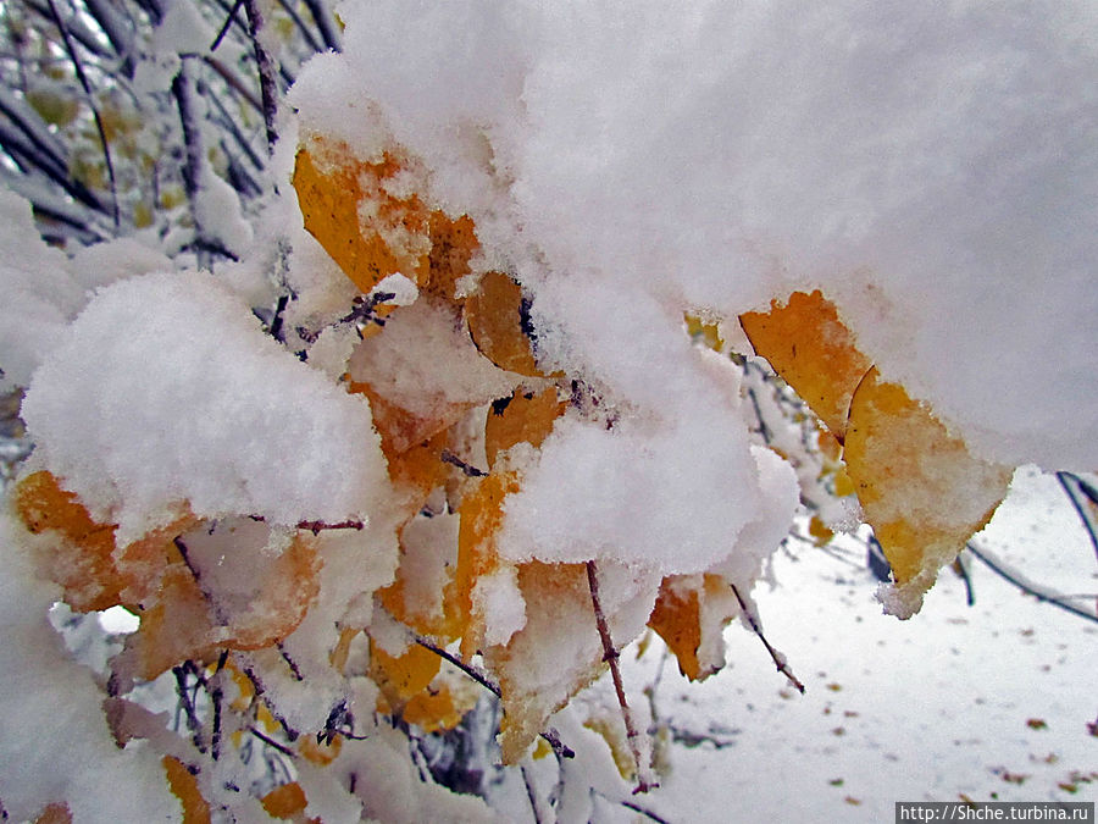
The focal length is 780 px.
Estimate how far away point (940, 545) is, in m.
0.14
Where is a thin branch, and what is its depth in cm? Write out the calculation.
Pixel: (616, 678)
Edges: (587, 563), (645, 790)
Span in pixels = sqrt((645 - 587)^2 + (790 - 563)^2) = 234 px
Actual span: about 5.0 cm
Distance from the camera = focal length * actual span / span in pixels = 780 * 5.0 / 234 = 16.7 cm
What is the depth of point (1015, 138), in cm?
12.4
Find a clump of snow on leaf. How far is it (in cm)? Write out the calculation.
Pixel: (197, 413)
Edges: (40, 369), (384, 471)
Span in pixels = sqrt((384 - 40)^2 + (471 - 369)^2) = 359 px
Actual span: about 7.3 cm
Distance from the camera = focal length * actual span / span in pixels = 780 * 7.3 / 359 = 15.9 cm
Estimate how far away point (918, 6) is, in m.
0.13
